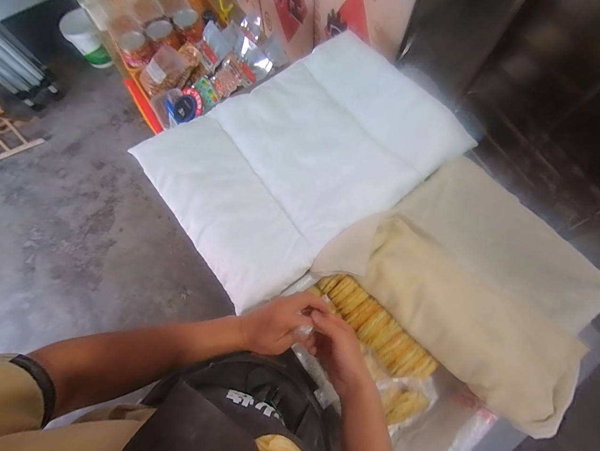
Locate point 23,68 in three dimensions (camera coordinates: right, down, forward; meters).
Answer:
(-1.832, -1.040, 1.857)

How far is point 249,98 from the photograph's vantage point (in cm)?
71.5

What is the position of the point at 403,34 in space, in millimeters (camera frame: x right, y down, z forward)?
(305, -559, 823)

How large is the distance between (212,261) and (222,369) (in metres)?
0.232

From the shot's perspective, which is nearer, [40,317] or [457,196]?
[457,196]

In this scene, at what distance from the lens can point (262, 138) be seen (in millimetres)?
695

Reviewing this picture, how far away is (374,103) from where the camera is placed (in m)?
0.754

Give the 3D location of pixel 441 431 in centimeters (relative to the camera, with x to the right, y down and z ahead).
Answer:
(27.4, 39.9, 54.3)

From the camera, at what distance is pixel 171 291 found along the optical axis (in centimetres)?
156.6

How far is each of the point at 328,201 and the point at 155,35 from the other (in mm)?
1066

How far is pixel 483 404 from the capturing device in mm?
511

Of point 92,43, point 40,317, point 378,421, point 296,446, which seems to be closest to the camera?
point 296,446

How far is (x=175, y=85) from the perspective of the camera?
105.9 cm

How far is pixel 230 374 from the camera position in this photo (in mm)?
437

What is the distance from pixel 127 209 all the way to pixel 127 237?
18.1 cm

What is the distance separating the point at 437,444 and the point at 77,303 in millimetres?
1896

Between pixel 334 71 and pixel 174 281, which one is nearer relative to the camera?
pixel 334 71

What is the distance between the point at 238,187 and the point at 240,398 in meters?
0.442

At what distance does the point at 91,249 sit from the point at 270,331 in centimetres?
174.4

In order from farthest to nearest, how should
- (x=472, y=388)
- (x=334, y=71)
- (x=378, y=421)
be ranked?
(x=334, y=71) → (x=472, y=388) → (x=378, y=421)

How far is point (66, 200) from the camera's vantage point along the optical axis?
5.938 feet

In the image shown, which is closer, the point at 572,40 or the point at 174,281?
the point at 572,40

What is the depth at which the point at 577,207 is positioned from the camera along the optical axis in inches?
43.57
